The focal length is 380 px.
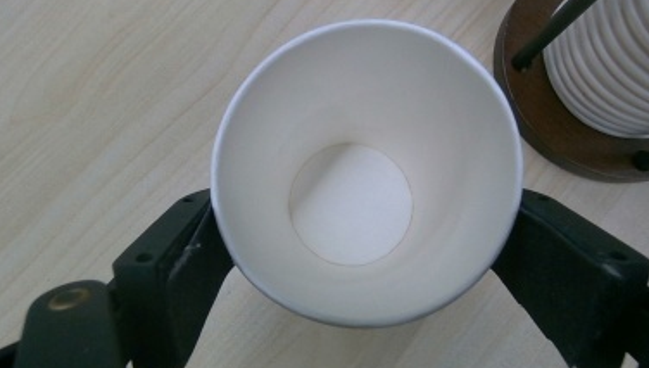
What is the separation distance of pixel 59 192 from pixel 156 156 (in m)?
0.047

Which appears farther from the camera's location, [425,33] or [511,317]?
[511,317]

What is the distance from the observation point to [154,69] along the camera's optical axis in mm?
177

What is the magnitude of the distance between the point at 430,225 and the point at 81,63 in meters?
0.177

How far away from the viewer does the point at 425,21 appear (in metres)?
0.178

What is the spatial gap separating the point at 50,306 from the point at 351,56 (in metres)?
0.077

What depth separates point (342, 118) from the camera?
11.5 cm

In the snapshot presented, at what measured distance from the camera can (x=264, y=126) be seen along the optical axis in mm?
93

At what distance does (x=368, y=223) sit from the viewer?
13.5 centimetres

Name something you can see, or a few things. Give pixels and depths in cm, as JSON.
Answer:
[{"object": "single white paper cup", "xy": [365, 173], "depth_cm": 13.7}]

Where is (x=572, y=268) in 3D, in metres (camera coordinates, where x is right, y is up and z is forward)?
(0.045, -0.016, 0.068)

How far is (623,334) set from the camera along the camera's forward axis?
0.064 metres

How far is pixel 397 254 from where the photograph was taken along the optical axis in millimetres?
120

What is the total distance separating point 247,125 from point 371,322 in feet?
0.165

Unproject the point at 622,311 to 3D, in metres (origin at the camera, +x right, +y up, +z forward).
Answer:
(0.050, -0.021, 0.062)

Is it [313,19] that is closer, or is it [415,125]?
[415,125]

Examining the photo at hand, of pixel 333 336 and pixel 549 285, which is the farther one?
pixel 333 336

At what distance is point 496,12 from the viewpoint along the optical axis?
17.8 centimetres
